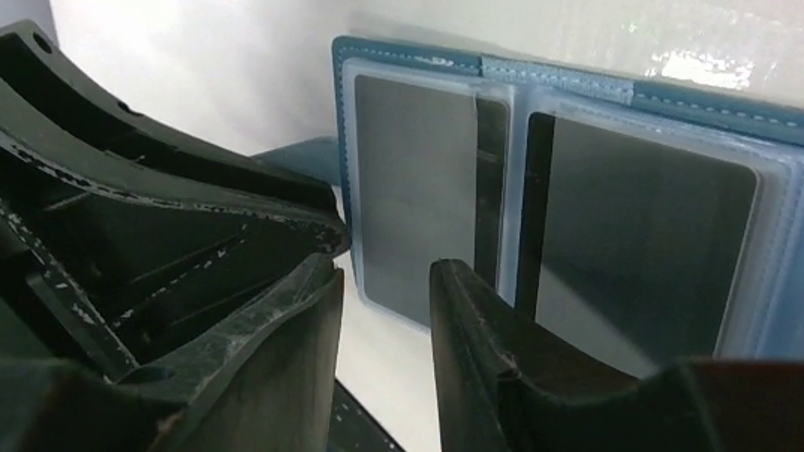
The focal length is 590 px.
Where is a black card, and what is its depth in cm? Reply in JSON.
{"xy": [632, 220], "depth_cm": 13.0}
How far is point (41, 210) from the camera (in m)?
0.157
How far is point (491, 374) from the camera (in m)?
0.071
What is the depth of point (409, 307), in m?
0.206
